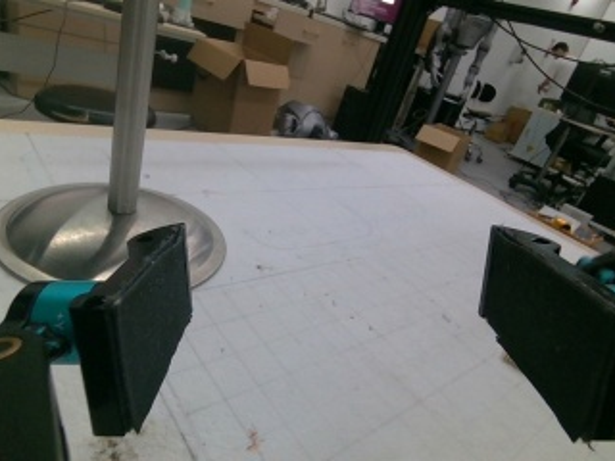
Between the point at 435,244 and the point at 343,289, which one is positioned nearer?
the point at 343,289

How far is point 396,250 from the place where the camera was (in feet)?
1.309

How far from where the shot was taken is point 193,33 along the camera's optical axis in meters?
1.560

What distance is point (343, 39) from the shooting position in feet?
10.221

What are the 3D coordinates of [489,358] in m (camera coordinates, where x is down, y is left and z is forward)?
(0.088, -0.125, 0.290)

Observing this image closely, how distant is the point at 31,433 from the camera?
4.4 cm

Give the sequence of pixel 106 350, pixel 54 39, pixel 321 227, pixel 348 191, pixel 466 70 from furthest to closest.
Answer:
pixel 466 70
pixel 54 39
pixel 348 191
pixel 321 227
pixel 106 350

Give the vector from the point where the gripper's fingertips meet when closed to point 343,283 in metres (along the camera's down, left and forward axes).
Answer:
(0.033, -0.020, 0.205)

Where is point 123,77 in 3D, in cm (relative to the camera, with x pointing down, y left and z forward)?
(-8.8, 10.6, 23.7)

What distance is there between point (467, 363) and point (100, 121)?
3.655ft

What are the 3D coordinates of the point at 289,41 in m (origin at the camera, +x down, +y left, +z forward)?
(-1.094, 0.106, 2.400)

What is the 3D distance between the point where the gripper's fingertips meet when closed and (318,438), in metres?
0.122

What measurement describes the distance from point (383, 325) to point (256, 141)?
358 mm

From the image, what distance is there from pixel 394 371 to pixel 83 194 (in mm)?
246

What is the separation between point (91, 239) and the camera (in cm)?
25.5

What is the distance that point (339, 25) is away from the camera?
3026 millimetres

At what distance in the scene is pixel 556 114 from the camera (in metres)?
3.593

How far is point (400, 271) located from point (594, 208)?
3.359 metres

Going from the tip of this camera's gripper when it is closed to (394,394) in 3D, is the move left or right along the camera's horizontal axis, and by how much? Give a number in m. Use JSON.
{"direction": "right", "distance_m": 0.042}

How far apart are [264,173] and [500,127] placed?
14.638 feet

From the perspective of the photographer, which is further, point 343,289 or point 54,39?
point 54,39

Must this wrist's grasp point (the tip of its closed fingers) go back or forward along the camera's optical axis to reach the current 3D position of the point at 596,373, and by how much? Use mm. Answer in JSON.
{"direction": "back", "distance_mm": 47}

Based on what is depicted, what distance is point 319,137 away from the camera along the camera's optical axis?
8.818 ft

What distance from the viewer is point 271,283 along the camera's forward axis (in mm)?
292

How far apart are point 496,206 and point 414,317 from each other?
1.329 ft

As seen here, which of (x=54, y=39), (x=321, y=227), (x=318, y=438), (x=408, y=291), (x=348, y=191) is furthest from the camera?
(x=54, y=39)
